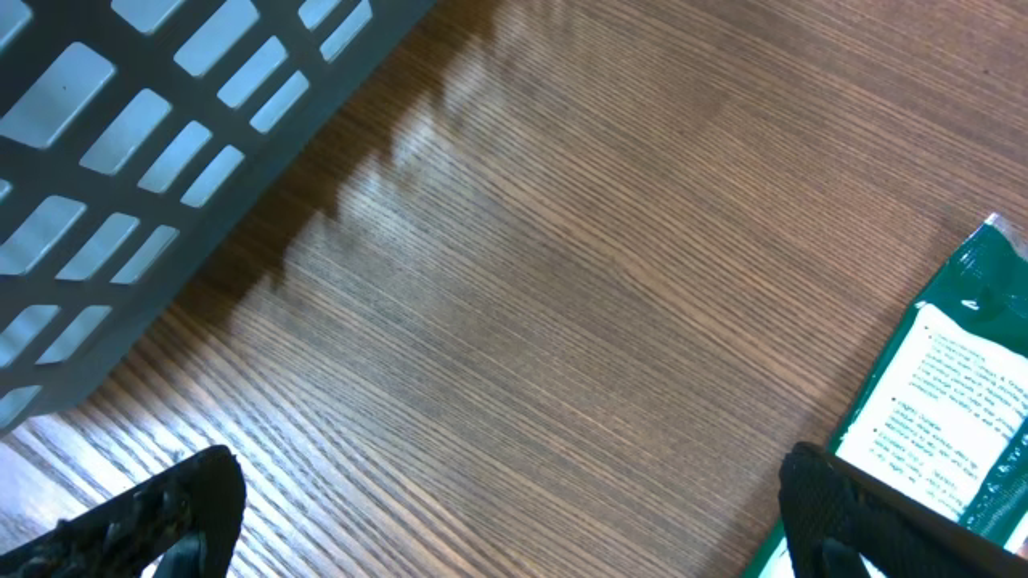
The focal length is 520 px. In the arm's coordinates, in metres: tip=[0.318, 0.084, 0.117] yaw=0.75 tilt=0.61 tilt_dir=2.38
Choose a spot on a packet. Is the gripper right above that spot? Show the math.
Packet: at (934, 427)
Where the gripper would land: (524, 415)
Offset right in the image ≈ 0.161 m
Offset up in the image ≈ -0.001 m
Image right, in the arm's axes = (cos(yaw), sin(yaw)) = (cos(0.75), sin(0.75)) = (0.732, 0.682)
Image up, in the arm's axes = (-sin(yaw), cos(yaw)) = (-0.682, 0.732)
Move = offset right * image right + offset up * image up = 0.161 * (0.732, 0.682) + (-0.001) * (-0.682, 0.732) = (0.119, 0.109) m
Target = tip + move = (0.318, 0.084) + (0.119, 0.109) = (0.437, 0.193) m
Distance to move = sqrt(0.119^2 + 0.109^2) = 0.161 m
Lined up (within 0.02 m)? 0.161 >= 0.02, so no
